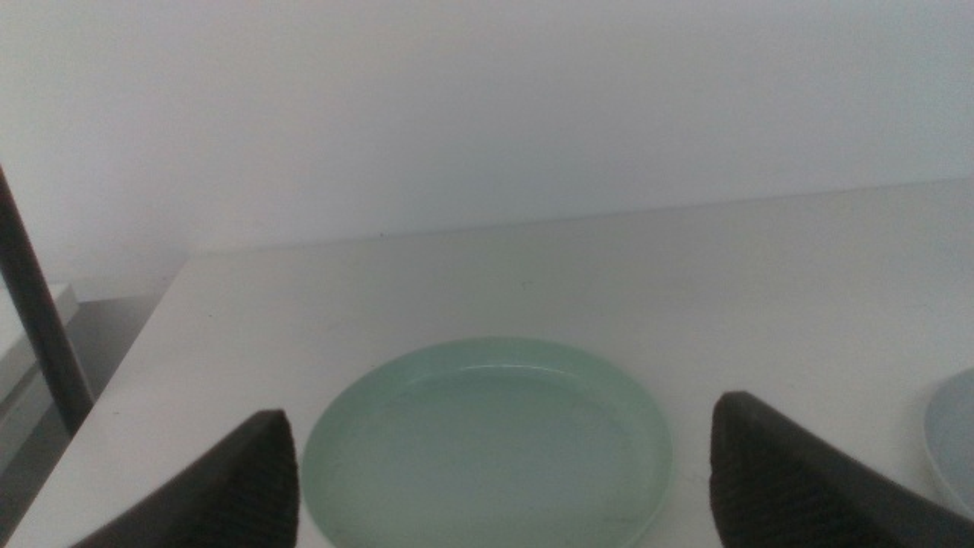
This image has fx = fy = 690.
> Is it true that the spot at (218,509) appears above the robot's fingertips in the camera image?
No
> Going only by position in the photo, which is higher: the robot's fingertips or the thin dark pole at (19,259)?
The thin dark pole at (19,259)
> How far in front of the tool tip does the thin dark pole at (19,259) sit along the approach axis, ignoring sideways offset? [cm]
27.1 centimetres
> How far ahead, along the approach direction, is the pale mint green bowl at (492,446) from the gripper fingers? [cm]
21.3 centimetres
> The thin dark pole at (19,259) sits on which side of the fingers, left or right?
Left
